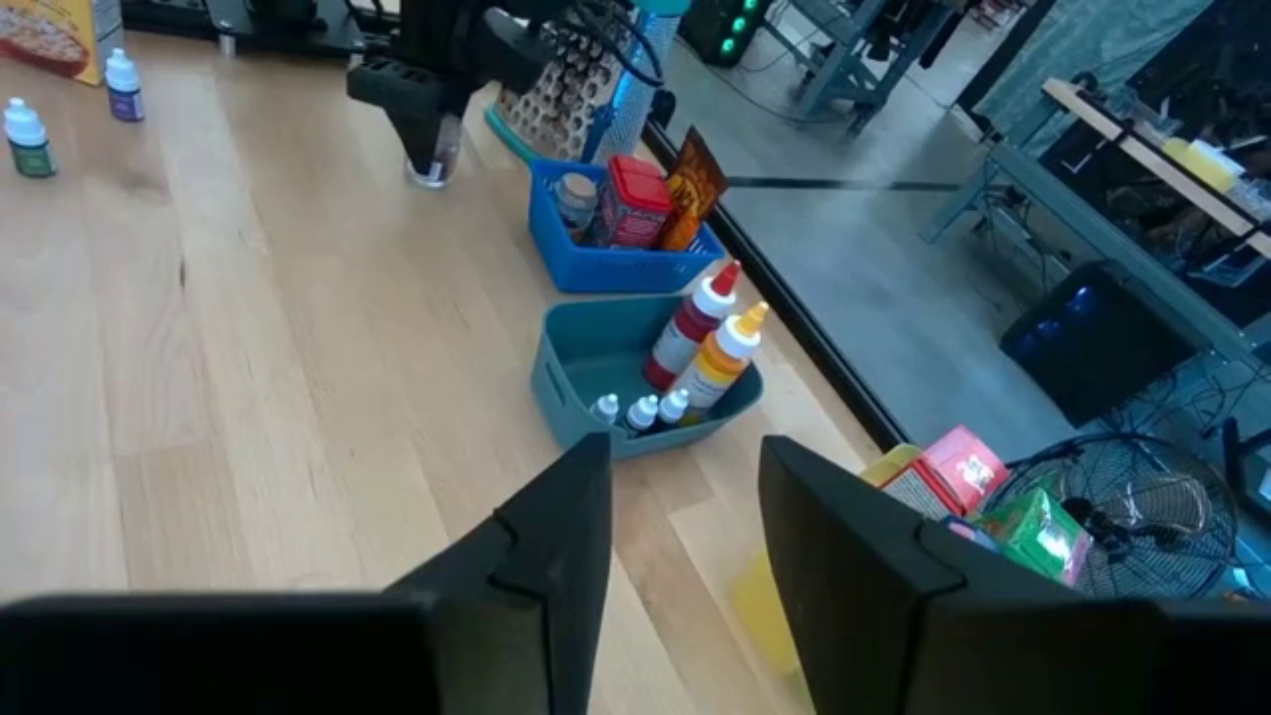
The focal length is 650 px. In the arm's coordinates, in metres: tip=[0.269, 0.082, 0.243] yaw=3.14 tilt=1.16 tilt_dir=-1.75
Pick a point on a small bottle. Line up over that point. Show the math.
Small bottle: at (700, 316)
Going straight down, the gripper lands: below the picture
Error right in the picture ≈ 0.113 m
Error up in the picture ≈ 0.271 m
Picture right, in the arm's axes = (cos(yaw), sin(yaw)) = (cos(3.14), sin(3.14)) = (-1.000, 0.002)
Picture up, in the arm's axes = (-sin(yaw), cos(yaw)) = (-0.002, -1.000)
Move = error right × picture right + error up × picture up = 0.113 × (-1.000, 0.002) + 0.271 × (-0.002, -1.000) = (-0.114, -0.271) m
Target = tip + move = (0.269, 0.082) + (-0.114, -0.271) = (0.155, -0.189) m
Length of the move = √((-0.114)² + (-0.271)²) = 0.294 m
Lined up before moving (within 0.02 m)? 0.294 ≥ 0.02, so no
